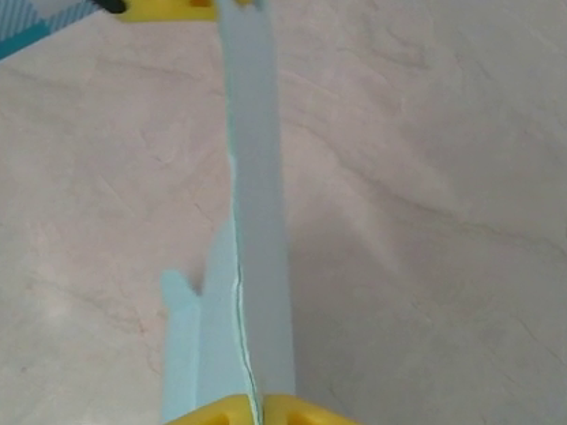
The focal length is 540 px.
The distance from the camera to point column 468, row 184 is 0.410 m.
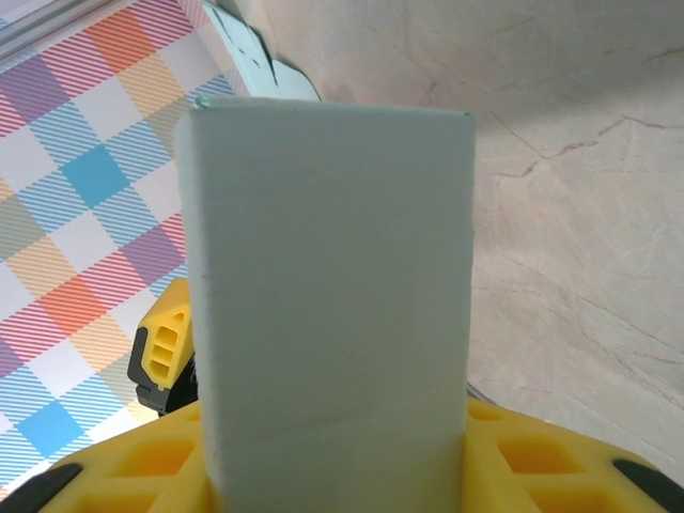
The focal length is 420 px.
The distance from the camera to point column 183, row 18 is 0.763 m.
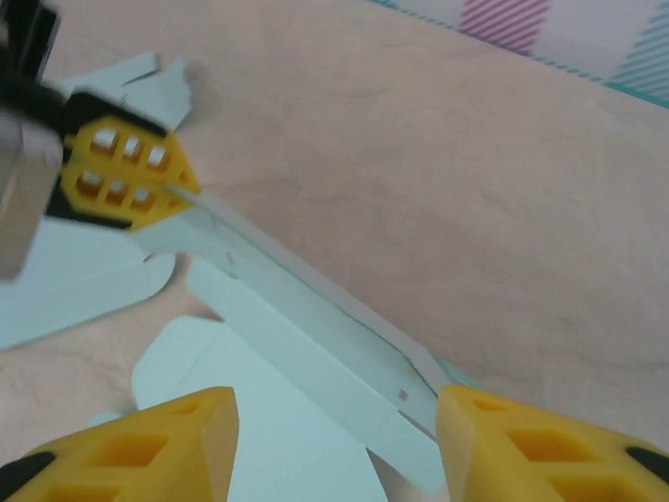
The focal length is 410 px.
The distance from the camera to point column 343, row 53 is 0.472 m.
